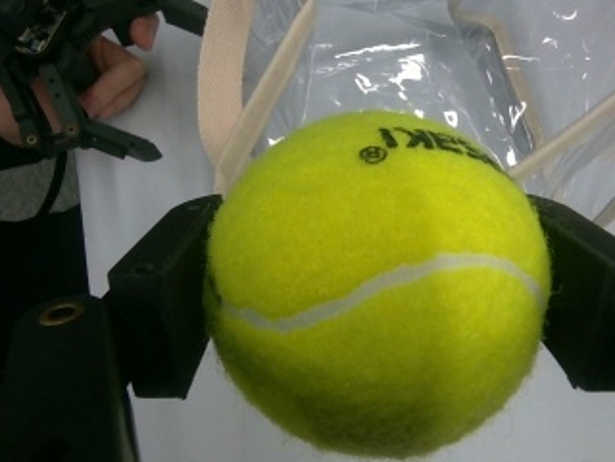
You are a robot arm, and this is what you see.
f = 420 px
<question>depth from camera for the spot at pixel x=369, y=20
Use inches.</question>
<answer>About 14.2 in</answer>
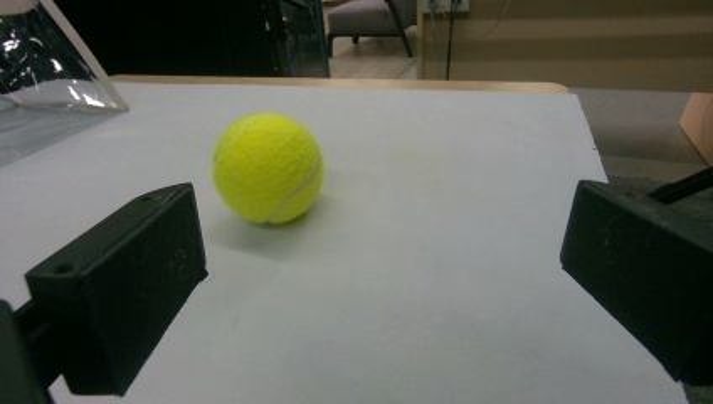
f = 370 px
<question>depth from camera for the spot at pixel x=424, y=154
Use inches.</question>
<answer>About 11.3 in</answer>
